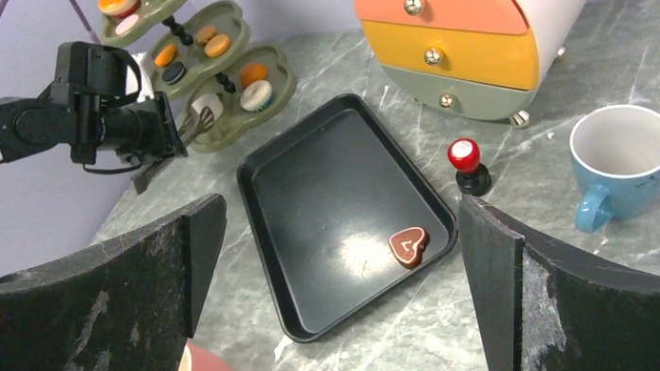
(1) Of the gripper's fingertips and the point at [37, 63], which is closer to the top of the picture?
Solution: The point at [37, 63]
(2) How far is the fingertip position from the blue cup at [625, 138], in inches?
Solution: About 14.7 inches
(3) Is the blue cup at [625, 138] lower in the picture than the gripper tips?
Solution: No
